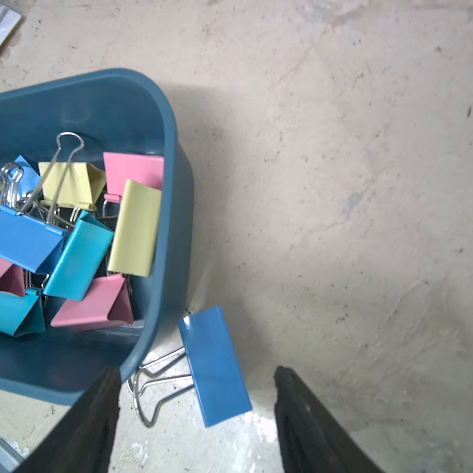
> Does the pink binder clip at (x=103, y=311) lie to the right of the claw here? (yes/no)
no
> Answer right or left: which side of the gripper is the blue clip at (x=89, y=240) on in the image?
left
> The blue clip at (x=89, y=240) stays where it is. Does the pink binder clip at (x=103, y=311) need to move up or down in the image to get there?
up
